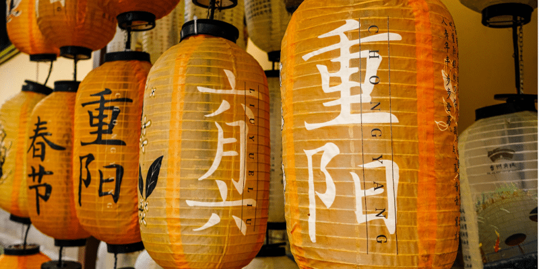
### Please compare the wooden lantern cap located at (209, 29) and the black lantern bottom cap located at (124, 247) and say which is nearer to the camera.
Closer: the wooden lantern cap

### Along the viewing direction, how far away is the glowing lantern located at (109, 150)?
97.4 centimeters from the camera.

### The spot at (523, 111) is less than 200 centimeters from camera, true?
yes

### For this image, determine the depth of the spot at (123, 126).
98.1 centimeters or so.

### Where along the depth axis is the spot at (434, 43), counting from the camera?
I'd say 66.1 centimeters.

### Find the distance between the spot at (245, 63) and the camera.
85.1 centimeters or so.

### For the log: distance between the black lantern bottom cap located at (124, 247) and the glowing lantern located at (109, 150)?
The distance is about 20.6 centimeters.

